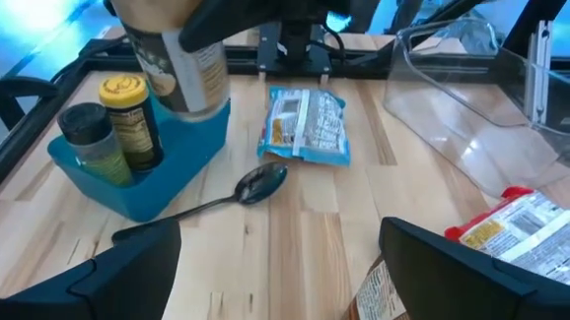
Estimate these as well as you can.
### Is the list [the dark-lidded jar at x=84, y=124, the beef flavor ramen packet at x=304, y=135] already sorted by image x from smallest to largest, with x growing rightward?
Yes

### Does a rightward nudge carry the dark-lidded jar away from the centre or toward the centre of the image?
Toward the centre

